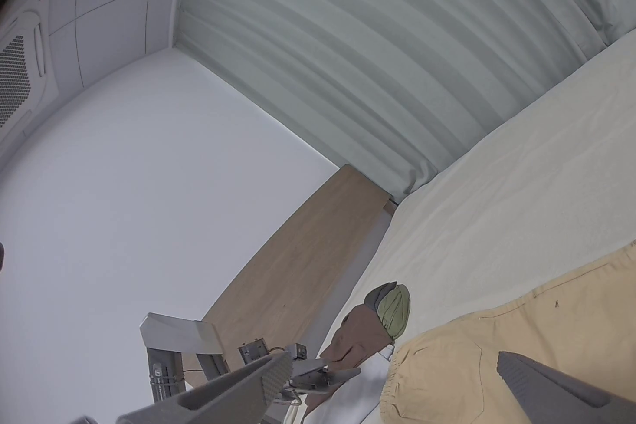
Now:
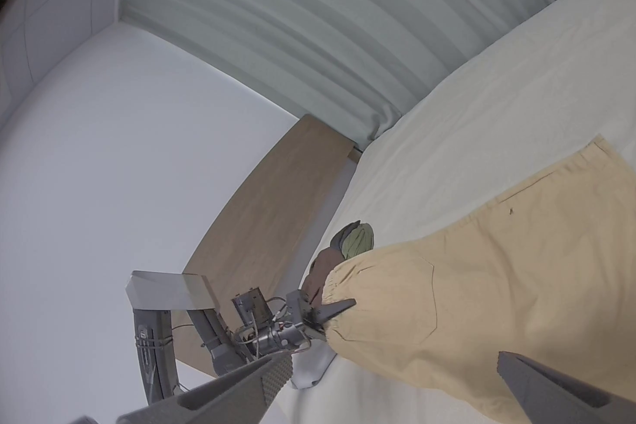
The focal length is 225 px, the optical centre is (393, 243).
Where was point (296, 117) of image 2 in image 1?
[336, 166]
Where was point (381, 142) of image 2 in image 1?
[417, 197]
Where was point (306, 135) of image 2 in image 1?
[345, 185]
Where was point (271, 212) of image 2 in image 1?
[306, 257]
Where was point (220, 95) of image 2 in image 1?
[266, 137]
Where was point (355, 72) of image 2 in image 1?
[396, 128]
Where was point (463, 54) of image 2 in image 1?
[500, 116]
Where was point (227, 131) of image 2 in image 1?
[270, 173]
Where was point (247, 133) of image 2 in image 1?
[289, 177]
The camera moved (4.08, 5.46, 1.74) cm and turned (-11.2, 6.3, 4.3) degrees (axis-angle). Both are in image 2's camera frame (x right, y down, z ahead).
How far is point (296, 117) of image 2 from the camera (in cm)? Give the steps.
Same point in image 1: (336, 166)
Lens distortion: too large to triangulate
Depth ≈ 130.3 cm
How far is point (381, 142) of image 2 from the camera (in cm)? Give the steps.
Same point in image 1: (417, 197)
Lens distortion: small
With the camera's turn undone = (417, 197) rotated by (11.2, -6.3, -4.3) degrees = (387, 148)
Shift in x = 387 - 381 = 6 px, too small to triangulate
Depth ≈ 120.0 cm
